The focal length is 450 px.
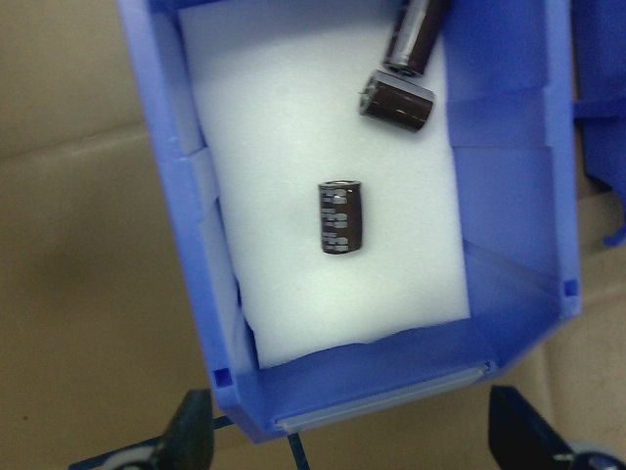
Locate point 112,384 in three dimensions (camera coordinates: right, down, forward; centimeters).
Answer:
(-16.1, 11.8, 35.6)

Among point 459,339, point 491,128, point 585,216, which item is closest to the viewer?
point 491,128

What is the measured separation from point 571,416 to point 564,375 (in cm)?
4.6

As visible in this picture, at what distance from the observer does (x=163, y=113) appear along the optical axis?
19.7cm

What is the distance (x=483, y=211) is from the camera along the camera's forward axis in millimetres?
305

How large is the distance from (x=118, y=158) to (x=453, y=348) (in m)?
0.274

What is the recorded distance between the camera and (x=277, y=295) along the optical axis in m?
0.329

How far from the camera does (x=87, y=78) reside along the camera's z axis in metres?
0.307

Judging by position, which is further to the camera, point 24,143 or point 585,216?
point 585,216

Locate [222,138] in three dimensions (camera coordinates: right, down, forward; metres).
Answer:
(-0.063, -0.064, 0.301)

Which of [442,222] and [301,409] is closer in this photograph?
[301,409]

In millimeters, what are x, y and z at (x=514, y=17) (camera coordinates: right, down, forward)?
(101, -111, 230)

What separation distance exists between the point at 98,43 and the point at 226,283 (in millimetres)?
186

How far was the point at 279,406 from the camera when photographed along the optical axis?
290 mm

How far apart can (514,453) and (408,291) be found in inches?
8.69

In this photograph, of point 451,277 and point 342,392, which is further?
point 451,277

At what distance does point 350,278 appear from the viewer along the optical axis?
33.6 cm

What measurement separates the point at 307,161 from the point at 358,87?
60 mm

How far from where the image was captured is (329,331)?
13.46 inches

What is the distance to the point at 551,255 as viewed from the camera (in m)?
0.242

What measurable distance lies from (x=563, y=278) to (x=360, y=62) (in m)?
0.184

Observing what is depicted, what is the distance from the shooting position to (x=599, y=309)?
1.342 ft

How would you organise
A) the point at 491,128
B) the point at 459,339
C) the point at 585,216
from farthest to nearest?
1. the point at 585,216
2. the point at 459,339
3. the point at 491,128
